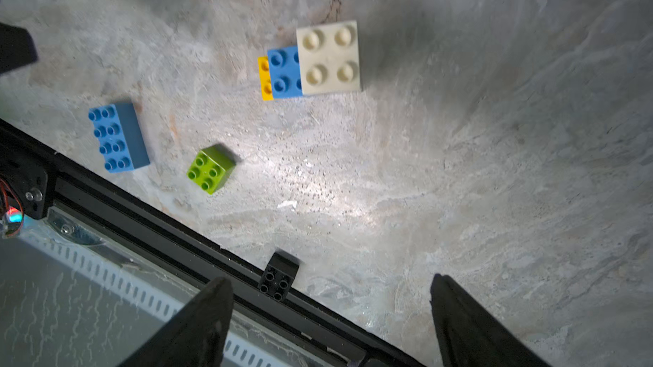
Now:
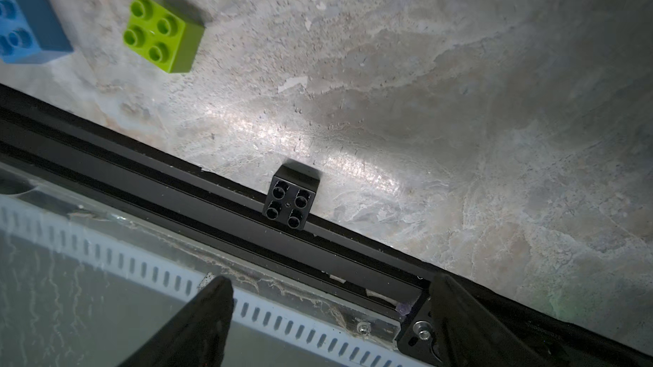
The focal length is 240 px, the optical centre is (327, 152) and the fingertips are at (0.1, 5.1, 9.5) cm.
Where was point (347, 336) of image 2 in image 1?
out of view
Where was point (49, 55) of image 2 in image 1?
[135, 168]
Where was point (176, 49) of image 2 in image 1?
[218, 183]
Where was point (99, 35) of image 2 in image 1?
[168, 158]
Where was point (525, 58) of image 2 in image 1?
[431, 212]
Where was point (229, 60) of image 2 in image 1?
[249, 185]
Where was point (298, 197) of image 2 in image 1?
[282, 281]
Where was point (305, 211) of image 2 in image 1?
[286, 288]
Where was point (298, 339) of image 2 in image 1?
out of view
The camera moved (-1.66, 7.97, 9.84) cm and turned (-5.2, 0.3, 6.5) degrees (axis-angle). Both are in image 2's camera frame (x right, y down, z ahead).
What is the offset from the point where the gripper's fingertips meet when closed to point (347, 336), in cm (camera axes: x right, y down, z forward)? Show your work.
Match in image 1: out of view, so can't triangulate
Depth ≈ 22.4 cm
Right of the camera ≈ 1.8 cm
Down from the camera ≈ 16.1 cm
Offset = (right, down, depth) - fingertips = (1.8, 16.1, 22.4) - (0.1, 5.1, 9.5) = (1.7, 11.0, 12.9) cm
Would the fingertips close on that exact spot? no
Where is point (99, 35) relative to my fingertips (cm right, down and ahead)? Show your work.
Match in image 1: (168, 158)
Lens distortion: small
With the camera's turn undone = (168, 158) rotated by (5.2, -0.3, -6.5) degrees = (167, 154)
Shift in y = 154 - 35 = 119 px
Pixels from centre = 154 - 152 = 2 px
Depth = (focal length * move down - pixels from centre * move ahead) / shift = (240 * 7.97 - 2 * 9.84) / 119 = (1912.8 - 19.68) / 119 = 1893.12 / 119 = 15.9 cm
Right of the camera ≈ -15.3 cm
Down from the camera ≈ -7.3 cm
Offset = (right, down, depth) - fingertips = (-15.3, -7.3, 15.9) - (0.1, 5.1, 9.5) = (-15.4, -12.4, 6.4) cm
Would the fingertips close on that exact spot? no
